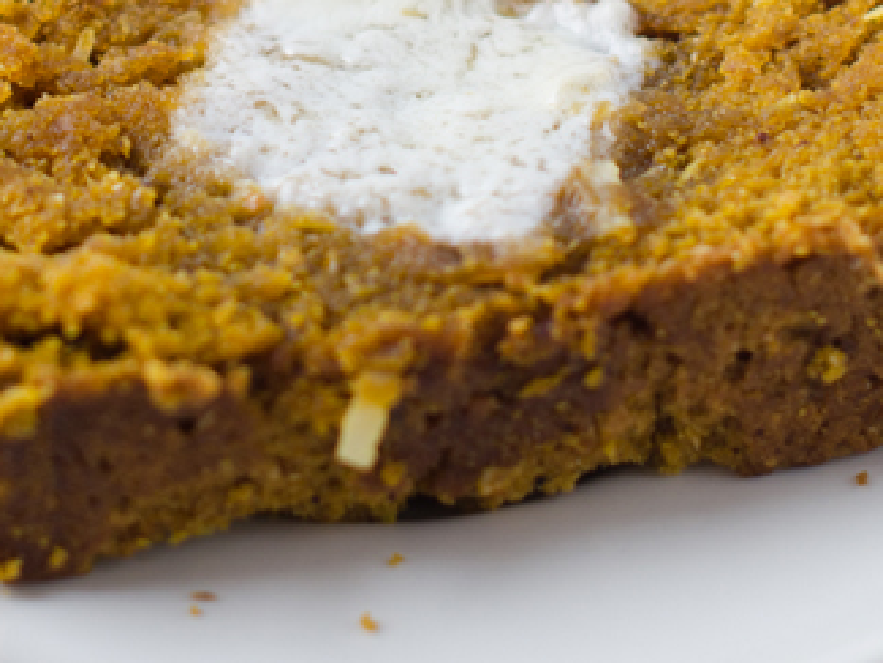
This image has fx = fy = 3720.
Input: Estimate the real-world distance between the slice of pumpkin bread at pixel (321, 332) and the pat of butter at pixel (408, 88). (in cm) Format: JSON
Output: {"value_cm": 2.6}
